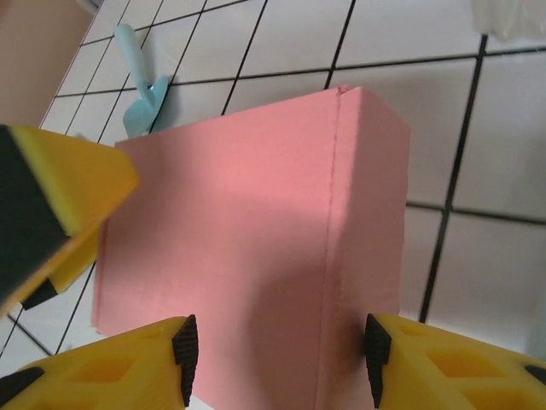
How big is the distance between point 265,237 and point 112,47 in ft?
1.69

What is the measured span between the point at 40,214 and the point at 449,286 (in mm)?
177

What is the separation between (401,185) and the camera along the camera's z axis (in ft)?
0.38

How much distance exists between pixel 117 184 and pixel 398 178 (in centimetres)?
9.7

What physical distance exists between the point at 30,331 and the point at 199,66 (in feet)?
1.10

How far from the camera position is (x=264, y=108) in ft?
0.37

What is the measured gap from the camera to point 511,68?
0.624ft

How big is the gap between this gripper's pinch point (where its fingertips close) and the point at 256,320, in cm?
1.3

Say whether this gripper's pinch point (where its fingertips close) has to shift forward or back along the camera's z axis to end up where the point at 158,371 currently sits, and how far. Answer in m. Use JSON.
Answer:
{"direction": "back", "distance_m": 0.026}

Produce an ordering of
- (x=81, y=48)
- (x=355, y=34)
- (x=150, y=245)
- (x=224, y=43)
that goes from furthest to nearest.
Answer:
(x=81, y=48) > (x=224, y=43) > (x=355, y=34) > (x=150, y=245)

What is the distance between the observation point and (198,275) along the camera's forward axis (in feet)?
0.41

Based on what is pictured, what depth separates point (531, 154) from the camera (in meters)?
0.17

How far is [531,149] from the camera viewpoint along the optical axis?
17.2 cm

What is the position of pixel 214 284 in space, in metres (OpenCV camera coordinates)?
(-0.021, 0.027, 0.119)

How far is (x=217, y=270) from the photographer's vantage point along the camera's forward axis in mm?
119

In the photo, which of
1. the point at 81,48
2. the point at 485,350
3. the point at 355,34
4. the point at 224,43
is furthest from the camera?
the point at 81,48

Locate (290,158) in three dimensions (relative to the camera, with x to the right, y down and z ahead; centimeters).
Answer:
(0.5, -1.5, 10.2)

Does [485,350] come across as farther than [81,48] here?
No

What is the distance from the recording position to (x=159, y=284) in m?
0.14

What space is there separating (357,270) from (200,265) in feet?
0.20

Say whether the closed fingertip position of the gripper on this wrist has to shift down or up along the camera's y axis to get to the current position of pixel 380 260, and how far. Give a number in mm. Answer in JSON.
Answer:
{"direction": "up", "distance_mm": 18}

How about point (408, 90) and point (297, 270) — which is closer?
point (297, 270)

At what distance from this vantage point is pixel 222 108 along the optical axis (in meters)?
0.31

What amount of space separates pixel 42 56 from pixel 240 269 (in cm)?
67.9

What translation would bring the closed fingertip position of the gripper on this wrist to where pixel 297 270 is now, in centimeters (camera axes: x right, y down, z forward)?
(0.5, -1.7, 0.3)

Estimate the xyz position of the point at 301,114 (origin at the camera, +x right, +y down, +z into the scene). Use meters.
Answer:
(0.009, -0.028, 0.101)

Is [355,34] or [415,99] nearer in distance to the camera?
[415,99]
